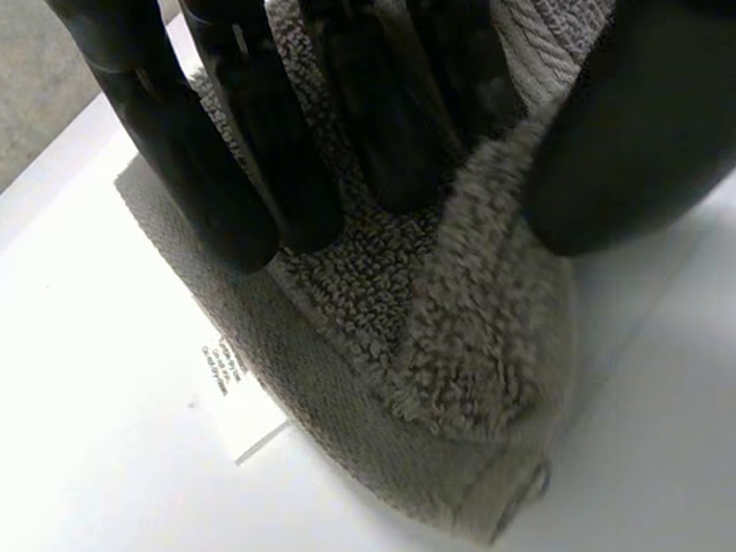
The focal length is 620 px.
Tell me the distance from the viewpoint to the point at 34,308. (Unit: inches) It's roughly 11.4 inches from the lens.
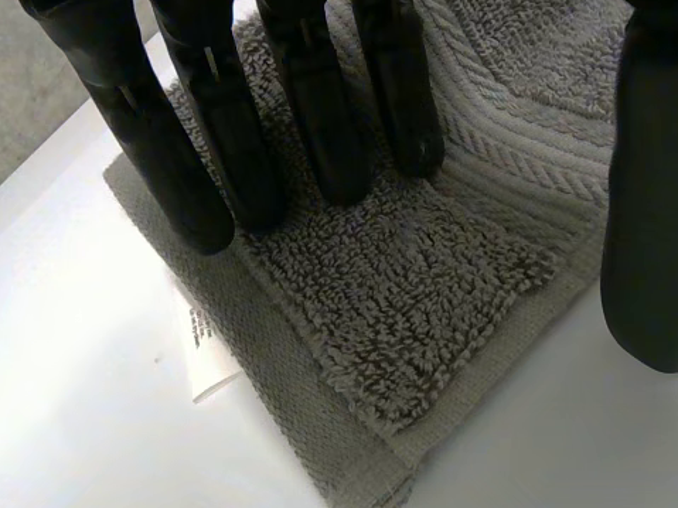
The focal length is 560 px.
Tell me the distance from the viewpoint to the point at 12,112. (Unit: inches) It's roughly 20.8 inches from the lens.
